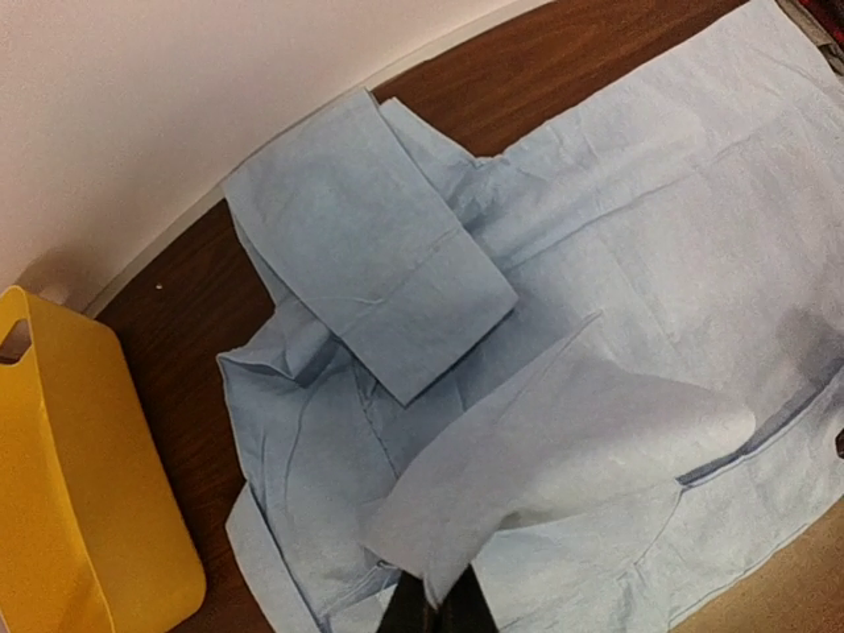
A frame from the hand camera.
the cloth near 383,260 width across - 0.109 m
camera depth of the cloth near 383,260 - 0.270 m
